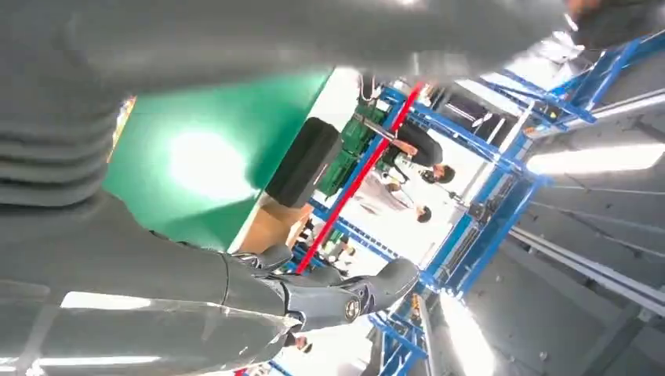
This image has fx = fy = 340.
### Work out how far the surface at [149, 150] is from the camera's viewpoint.
45.0 cm

### Along the viewing direction, how far away is the surface at [183, 227]?
66.7 cm

### depth from camera for the surface at [153, 209]
53.7 cm

